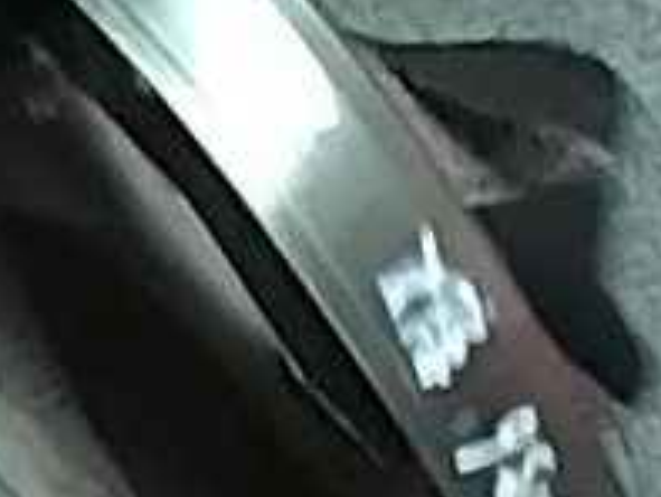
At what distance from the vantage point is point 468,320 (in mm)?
370

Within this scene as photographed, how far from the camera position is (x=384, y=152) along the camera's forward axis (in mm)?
364

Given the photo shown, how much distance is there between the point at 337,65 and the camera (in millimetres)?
366

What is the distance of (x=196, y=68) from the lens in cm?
35.3

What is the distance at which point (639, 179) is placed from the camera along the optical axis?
498 millimetres
